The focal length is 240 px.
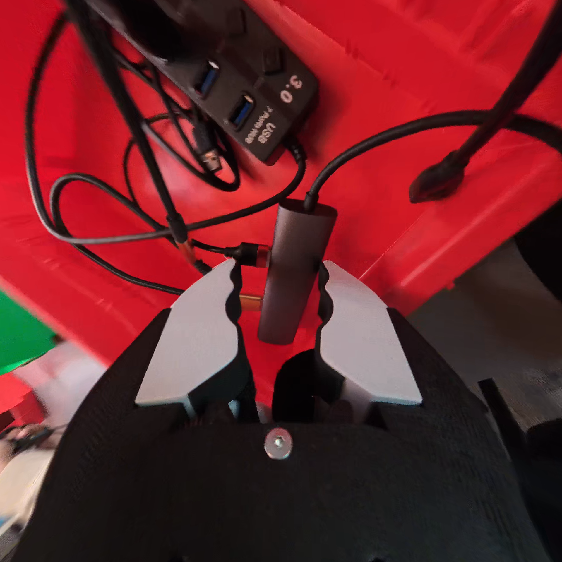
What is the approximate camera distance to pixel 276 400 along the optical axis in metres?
0.15

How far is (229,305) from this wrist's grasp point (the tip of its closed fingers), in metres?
0.06

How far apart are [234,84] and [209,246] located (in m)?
0.08

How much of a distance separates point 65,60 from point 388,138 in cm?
22.7

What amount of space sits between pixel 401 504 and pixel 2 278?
221 millimetres

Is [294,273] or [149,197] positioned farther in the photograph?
[149,197]

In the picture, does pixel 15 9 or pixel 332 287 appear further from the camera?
pixel 15 9

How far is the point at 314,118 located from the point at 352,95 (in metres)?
0.02

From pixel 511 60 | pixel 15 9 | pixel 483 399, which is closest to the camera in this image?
pixel 511 60

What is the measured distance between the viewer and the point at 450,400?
0.06m

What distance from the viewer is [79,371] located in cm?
46.5

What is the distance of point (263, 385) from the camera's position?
0.547ft

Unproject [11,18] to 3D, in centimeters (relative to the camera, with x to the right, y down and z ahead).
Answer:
(-15.7, -15.3, 13.8)

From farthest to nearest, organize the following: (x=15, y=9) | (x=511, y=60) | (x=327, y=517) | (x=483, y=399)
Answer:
1. (x=483, y=399)
2. (x=15, y=9)
3. (x=511, y=60)
4. (x=327, y=517)

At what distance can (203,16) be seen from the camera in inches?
4.22

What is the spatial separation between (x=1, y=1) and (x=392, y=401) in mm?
273

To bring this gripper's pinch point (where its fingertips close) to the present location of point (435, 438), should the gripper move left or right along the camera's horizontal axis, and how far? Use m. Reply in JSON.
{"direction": "right", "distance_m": 0.036}

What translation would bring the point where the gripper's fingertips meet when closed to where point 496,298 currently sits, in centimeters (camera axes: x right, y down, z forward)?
(13.4, 2.0, 0.3)

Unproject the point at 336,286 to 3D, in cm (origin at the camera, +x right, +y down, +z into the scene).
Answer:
(2.4, 0.2, 10.3)

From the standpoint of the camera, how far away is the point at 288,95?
11.5 cm

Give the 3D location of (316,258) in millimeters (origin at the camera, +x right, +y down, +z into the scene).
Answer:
(19, -12, 128)

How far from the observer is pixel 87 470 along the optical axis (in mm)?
49

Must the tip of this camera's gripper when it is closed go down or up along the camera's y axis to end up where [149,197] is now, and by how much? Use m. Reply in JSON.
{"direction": "up", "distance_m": 0.062}

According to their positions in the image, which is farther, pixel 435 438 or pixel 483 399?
pixel 483 399

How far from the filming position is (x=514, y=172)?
8.7 cm

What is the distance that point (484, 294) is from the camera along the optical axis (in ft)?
0.48

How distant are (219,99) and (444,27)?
0.09 meters
